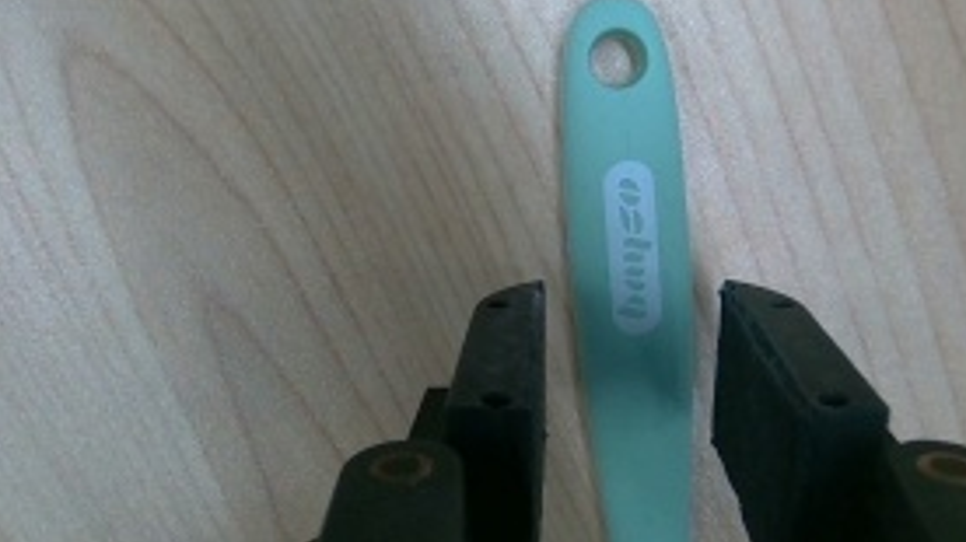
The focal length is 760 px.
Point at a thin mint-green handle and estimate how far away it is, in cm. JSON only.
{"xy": [617, 120], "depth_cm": 10.7}
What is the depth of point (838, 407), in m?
0.07
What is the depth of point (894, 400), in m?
0.13
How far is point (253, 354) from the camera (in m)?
0.12
